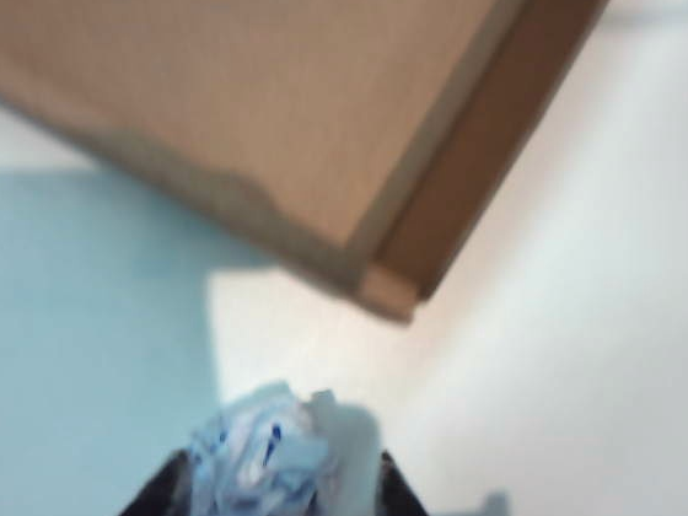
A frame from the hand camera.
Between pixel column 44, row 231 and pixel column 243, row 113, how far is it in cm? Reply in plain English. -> Approximately 5.7 centimeters.
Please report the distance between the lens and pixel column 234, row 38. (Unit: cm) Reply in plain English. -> About 14.4 centimeters.
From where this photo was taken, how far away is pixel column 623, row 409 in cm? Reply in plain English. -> Depth: 15.6 centimeters.
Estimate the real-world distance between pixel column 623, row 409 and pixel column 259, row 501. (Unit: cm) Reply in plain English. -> About 10.1 centimeters, straight-line.
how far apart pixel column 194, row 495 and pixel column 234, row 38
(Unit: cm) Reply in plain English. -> They're about 11.2 centimeters apart.
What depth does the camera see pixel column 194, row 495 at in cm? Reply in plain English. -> Roughly 12.8 centimeters.
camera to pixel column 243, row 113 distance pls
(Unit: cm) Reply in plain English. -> 14.3 centimeters, roughly.
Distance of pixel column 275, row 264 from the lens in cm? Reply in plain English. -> Roughly 14.4 centimeters.
